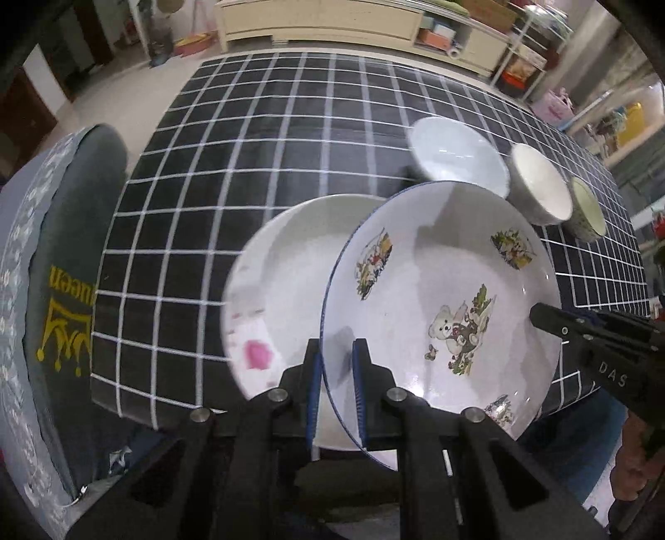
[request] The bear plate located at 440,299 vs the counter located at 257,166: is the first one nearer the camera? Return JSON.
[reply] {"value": true}
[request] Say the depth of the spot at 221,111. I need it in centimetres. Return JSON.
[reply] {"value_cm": 26.1}
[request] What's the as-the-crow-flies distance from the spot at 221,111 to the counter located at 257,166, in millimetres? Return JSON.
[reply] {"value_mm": 132}
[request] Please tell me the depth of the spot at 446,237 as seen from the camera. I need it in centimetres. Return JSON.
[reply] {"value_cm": 15.7}
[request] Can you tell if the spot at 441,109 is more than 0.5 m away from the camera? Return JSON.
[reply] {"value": false}
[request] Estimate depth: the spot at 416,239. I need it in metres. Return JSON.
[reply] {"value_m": 0.153}
